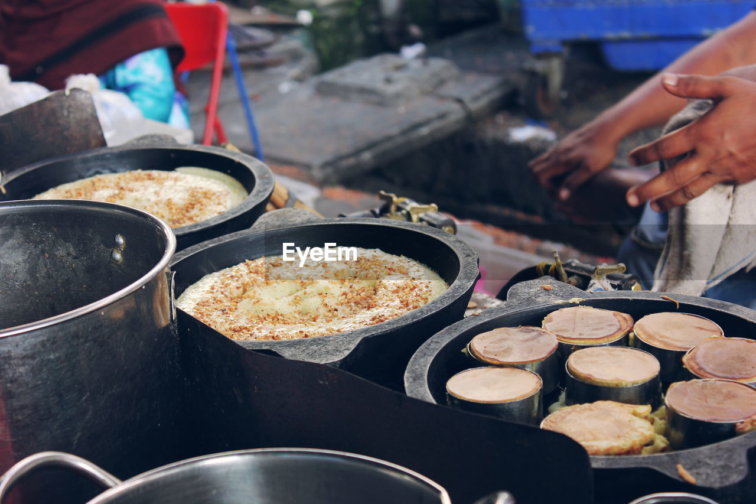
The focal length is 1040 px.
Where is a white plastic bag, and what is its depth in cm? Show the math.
Location: (111, 110)
Opposite edges: (78, 75), (136, 136)
Size in pixels = √((136 − 78)² + (136 − 75)²) = 84 px
Real size ≈ 10.1 cm
Distance from the camera = focal length × real size ÷ size in pixels = 1040 × 10.1 ÷ 84 = 125.0 cm
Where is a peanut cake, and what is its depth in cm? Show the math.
Location: (310, 296)
Opposite edges: (178, 307), (446, 285)
Size in pixels = √((446 − 178)² + (307 − 285)²) = 269 px
Real size ≈ 21.9 cm
Distance from the camera = focal length × real size ÷ size in pixels = 1040 × 21.9 ÷ 269 = 84.7 cm
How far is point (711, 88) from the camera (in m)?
0.906
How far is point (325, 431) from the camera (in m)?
0.705
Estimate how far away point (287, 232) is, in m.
0.911
